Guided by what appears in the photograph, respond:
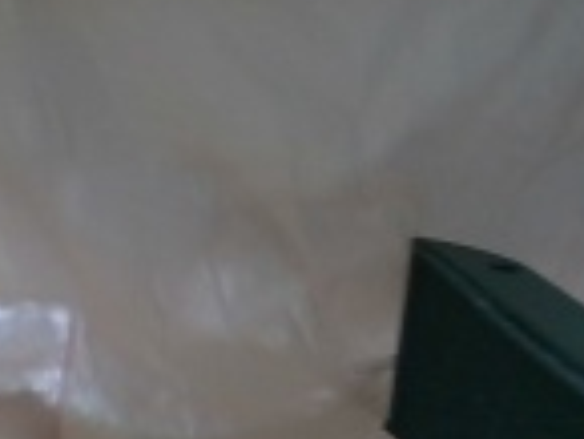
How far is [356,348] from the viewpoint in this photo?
0.438ft

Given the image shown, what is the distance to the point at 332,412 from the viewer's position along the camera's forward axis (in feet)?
0.472

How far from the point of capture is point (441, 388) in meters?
0.104

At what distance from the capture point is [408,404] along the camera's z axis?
0.376ft

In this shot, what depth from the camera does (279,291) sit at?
0.432 ft
